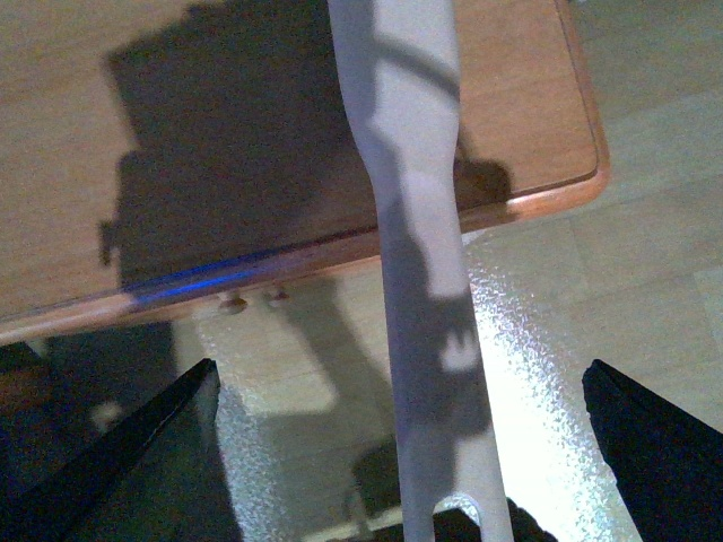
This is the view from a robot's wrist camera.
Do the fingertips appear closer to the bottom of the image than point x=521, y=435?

Nope.

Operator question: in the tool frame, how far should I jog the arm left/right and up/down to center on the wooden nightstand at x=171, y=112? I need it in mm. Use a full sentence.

Move the gripper 95 mm to the left and 33 mm up.

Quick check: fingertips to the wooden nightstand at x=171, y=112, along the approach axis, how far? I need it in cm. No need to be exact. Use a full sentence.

The along-axis distance from the fingertips to the wooden nightstand at x=171, y=112 works out to 14 cm.

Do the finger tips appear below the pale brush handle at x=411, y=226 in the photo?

Yep.

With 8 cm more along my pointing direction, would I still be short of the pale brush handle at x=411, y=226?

nope

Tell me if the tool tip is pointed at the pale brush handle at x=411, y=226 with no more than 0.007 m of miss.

nope

